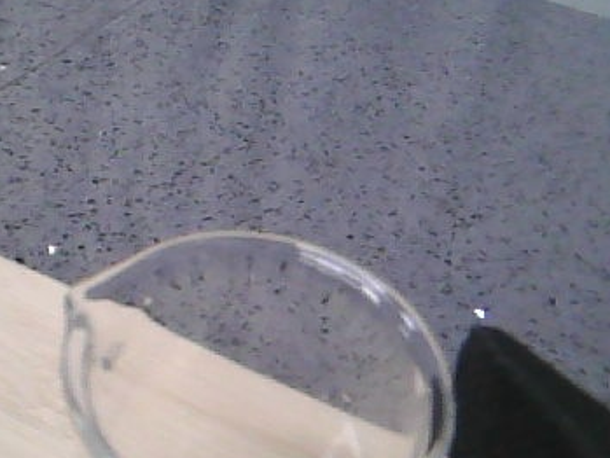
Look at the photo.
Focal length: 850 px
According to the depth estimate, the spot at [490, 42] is 0.395m from the camera.
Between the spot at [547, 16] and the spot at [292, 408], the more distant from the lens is the spot at [547, 16].
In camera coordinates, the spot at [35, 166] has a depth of 0.261m.
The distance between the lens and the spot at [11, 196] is 0.247m.
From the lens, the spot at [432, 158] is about 0.306m away.
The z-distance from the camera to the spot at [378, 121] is 0.321m.
